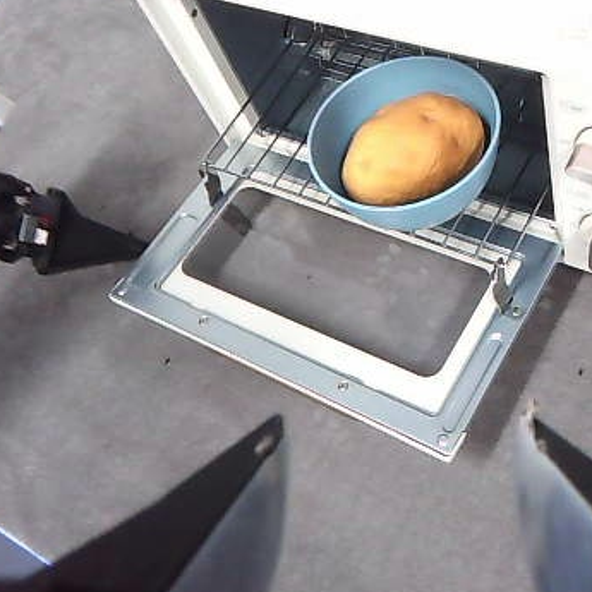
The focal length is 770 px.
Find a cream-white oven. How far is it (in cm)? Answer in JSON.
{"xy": [527, 14], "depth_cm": 39.0}
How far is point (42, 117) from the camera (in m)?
0.765
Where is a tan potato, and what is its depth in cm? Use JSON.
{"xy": [412, 148], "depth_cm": 45.4}
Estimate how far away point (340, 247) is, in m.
0.605
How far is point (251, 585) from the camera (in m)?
0.108
